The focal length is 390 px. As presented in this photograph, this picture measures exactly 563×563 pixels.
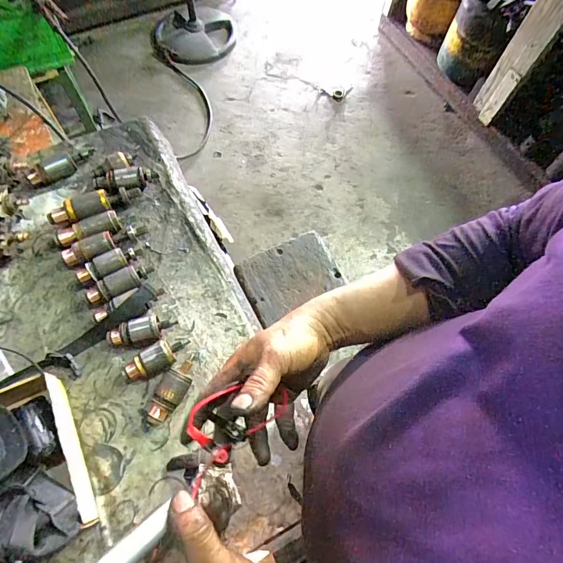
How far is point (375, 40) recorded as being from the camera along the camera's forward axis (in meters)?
2.01

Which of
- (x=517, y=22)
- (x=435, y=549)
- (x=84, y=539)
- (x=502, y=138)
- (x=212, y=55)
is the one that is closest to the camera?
(x=435, y=549)

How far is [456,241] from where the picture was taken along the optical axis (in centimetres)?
38.6

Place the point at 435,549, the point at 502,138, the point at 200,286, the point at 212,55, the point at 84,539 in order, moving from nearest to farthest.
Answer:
the point at 435,549
the point at 84,539
the point at 200,286
the point at 502,138
the point at 212,55

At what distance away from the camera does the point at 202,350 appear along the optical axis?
2.654ft

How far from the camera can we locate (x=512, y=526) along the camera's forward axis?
0.608ft

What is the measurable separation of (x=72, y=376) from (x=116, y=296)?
17.5 centimetres

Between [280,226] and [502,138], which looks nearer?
[280,226]

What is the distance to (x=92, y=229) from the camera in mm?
871

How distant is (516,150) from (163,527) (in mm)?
2026

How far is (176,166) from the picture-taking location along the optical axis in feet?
3.36

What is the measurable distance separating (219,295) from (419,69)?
5.960 feet

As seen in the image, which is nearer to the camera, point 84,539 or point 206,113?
point 84,539

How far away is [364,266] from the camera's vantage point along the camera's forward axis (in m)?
1.53

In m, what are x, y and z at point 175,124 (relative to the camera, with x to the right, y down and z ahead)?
(-0.482, -0.711, 1.769)

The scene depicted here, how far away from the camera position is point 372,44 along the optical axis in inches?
79.79

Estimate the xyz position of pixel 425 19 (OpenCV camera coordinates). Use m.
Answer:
(0.712, -1.294, 1.925)

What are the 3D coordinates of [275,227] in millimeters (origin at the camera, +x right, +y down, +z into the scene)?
(-23, -220, 1584)

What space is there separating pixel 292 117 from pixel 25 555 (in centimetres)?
177.5

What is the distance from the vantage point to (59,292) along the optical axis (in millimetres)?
843

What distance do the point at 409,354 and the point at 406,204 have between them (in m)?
1.43

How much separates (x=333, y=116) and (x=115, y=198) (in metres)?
1.24
